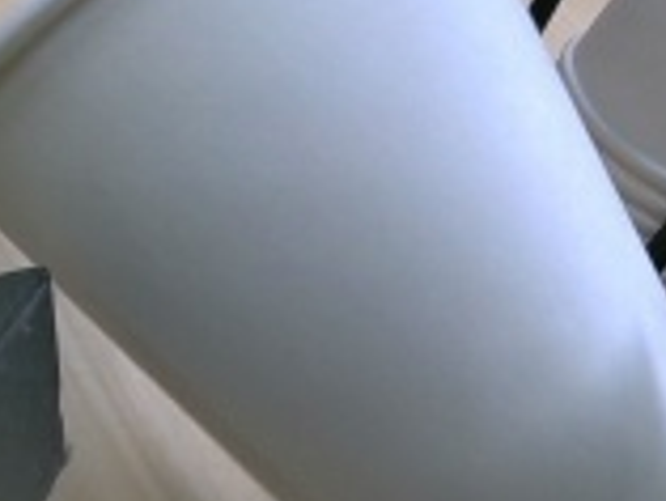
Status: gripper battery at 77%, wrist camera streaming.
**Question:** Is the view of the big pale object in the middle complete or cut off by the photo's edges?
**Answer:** Cut off by the edges

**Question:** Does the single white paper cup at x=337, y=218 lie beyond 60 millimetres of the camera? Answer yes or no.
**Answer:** Yes

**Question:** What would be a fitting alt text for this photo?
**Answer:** A blurry close-up of a pale, smooth cup-like object above a light wood-toned surface.

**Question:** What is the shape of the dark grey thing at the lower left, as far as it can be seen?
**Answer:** Angular, with a pointed top corner

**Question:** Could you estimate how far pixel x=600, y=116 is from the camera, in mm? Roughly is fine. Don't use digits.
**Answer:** Two hundred nineteen millimetres

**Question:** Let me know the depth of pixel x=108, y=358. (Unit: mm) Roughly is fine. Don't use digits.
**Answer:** Two hundred millimetres

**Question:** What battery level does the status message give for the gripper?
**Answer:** 77%

